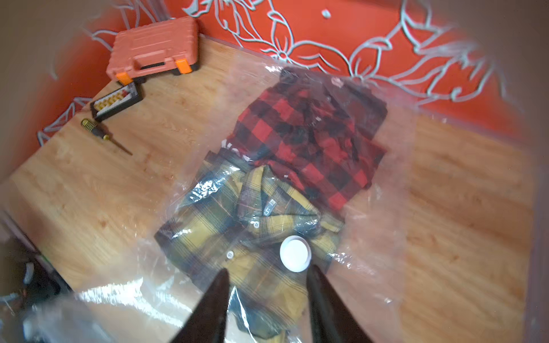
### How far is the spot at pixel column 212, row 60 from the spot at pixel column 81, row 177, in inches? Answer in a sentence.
I get 19.0 inches.

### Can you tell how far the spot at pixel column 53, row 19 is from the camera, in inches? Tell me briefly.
Looks like 19.8 inches.

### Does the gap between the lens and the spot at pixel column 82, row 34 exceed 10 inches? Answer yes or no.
yes

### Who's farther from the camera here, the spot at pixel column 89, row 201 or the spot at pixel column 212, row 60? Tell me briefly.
Looks like the spot at pixel column 212, row 60.

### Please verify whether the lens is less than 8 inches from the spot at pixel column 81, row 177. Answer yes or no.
no

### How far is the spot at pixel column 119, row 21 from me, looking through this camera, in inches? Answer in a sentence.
It's about 24.4 inches away.

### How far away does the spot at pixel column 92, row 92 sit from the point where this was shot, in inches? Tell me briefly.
Roughly 24.7 inches.

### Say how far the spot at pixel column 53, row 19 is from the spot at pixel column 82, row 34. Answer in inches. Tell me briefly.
Around 2.3 inches, point to point.

